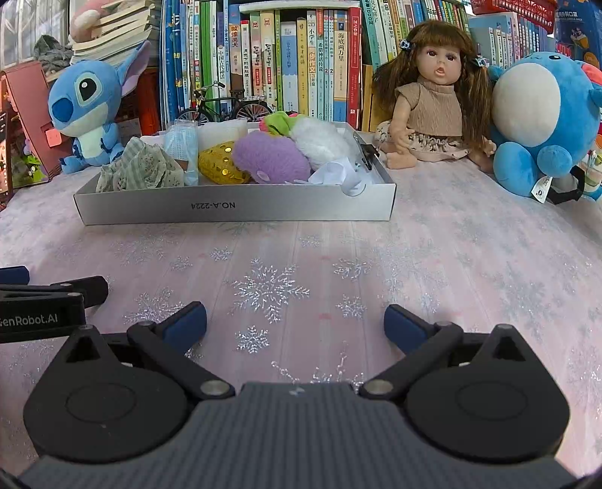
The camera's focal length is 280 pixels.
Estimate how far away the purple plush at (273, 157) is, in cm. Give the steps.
True size ~ 7.1 cm
Endpoints: (232, 156), (306, 158)
Apparent size = sqrt((306 - 232)**2 + (158 - 156)**2) = 74 px
Distance = focal length * true size / apparent size = 280 * 7.1 / 74 = 26.9 cm
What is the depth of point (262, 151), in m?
0.25
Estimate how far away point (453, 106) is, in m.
0.34
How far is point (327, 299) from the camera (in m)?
0.17
